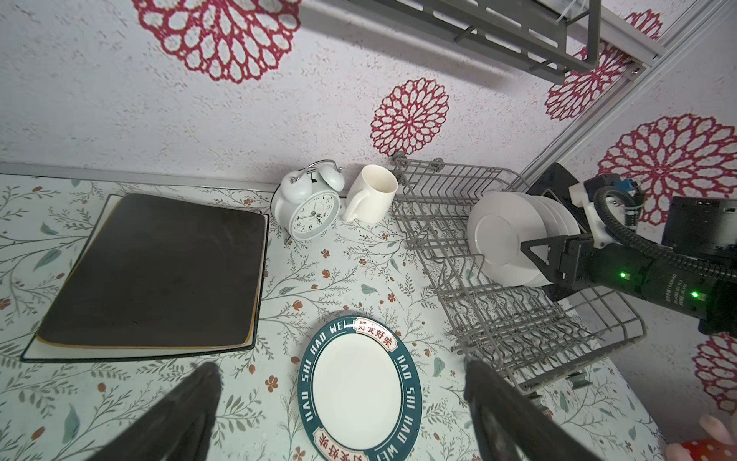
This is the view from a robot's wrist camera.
### In this picture, how far from the camera is the point at 563,186 in m?
Approximately 0.518 meters

### If you measured from the camera, would the point at 554,197 or the point at 278,325 be closer?
The point at 278,325

### Work out how far the point at 582,405 is from the camera's viewpoint. Use m.
Approximately 0.463 meters

### Which is the closer of the two, the point at 70,401 or the point at 54,192?
The point at 70,401

### how far between the point at 582,405 and the point at 70,401
Use m.
Approximately 0.745 meters

### How far is the point at 477,227 from where the picture was taken in m?
Approximately 0.562 meters

